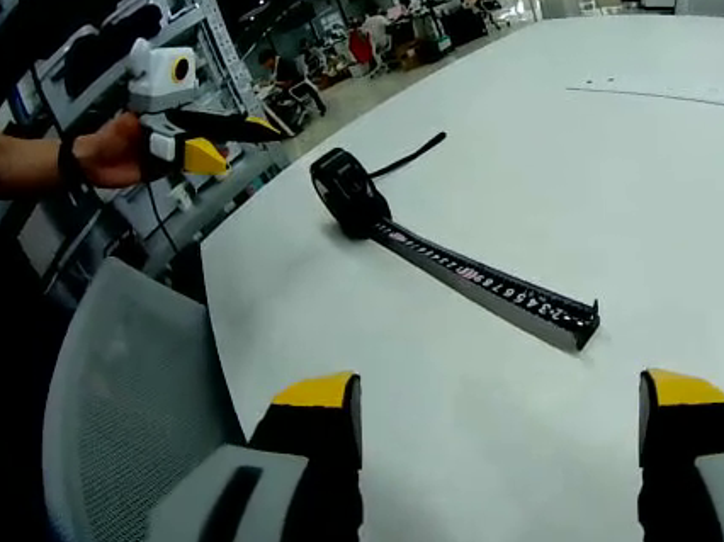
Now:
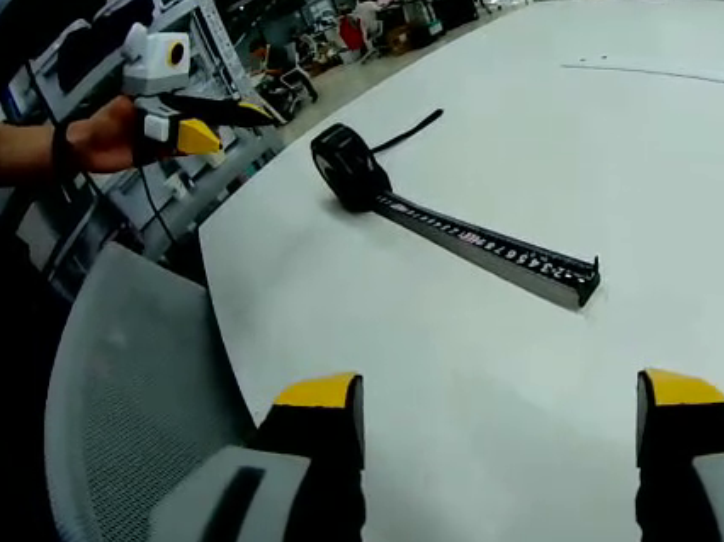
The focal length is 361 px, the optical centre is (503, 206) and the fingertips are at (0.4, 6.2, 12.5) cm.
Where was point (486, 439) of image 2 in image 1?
[487, 453]
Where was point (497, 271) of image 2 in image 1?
[494, 309]
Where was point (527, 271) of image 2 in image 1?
[525, 311]
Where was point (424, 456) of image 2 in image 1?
[424, 470]
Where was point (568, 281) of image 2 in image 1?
[566, 324]
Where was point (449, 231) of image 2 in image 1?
[447, 265]
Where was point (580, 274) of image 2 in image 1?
[579, 317]
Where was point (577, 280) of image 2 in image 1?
[576, 323]
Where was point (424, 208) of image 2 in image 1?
[422, 238]
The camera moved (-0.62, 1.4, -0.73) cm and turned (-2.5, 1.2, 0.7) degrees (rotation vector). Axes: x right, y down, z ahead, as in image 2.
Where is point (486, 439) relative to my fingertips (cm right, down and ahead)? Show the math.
In image 1: (487, 453)
Lens distortion: too large to triangulate
Depth ≈ 16.5 cm
Right of the camera ≈ -0.9 cm
Down from the camera ≈ 12.5 cm
Offset = (right, down, depth) − fingertips = (-0.9, 12.5, 16.5) − (0.4, 6.2, 12.5) = (-1.3, 6.3, 4.0) cm
Between the fingers? no
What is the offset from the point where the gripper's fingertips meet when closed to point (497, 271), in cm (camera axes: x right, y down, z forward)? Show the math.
In image 1: (494, 309)
Lens distortion: too large to triangulate
Depth ≈ 25.1 cm
Right of the camera = (x − centre x) × depth / focal length = (497 − 503) × 25.1 / 361 = -0.4 cm
Down from the camera = (y − centre y) × depth / focal length = (271 − 206) × 25.1 / 361 = 4.5 cm
Offset = (right, down, depth) − fingertips = (-0.4, 4.5, 25.1) − (0.4, 6.2, 12.5) = (-0.8, -1.7, 12.6) cm
Between the fingers? no
